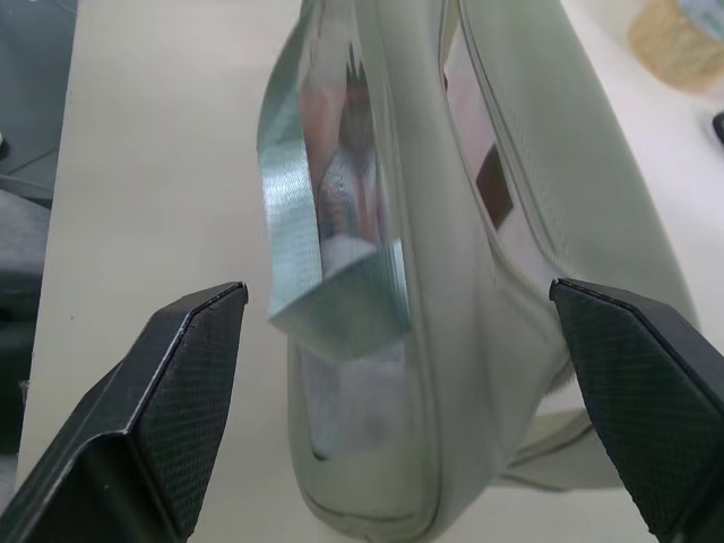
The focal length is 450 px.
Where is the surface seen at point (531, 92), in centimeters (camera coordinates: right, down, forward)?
(5.0, -5.1, 12.7)

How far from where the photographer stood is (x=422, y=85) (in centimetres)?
10.7

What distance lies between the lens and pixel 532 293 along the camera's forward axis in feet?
0.340

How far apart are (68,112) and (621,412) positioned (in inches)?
12.78

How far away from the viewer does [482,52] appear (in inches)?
5.16

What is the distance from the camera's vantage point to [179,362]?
66mm

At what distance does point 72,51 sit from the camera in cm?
29.5

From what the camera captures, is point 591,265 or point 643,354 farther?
point 591,265

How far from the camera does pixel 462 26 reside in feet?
0.431

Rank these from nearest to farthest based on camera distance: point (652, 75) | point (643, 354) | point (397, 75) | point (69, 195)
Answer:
point (643, 354) < point (397, 75) < point (69, 195) < point (652, 75)

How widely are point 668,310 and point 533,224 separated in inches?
1.67

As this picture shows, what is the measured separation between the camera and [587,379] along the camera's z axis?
0.086 m

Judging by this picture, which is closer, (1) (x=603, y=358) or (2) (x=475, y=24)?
(1) (x=603, y=358)

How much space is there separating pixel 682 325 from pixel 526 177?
5.7cm

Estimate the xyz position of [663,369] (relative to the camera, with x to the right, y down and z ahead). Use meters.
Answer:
(0.046, 0.015, 0.066)

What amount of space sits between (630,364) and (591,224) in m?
0.051

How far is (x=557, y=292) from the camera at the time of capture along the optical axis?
0.097m
